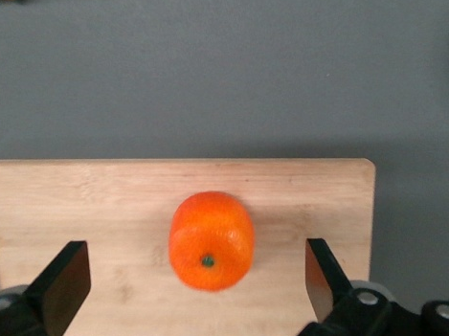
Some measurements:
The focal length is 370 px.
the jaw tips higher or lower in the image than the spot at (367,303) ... higher
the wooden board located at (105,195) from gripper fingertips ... 6.8 inches
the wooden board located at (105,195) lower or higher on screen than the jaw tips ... higher
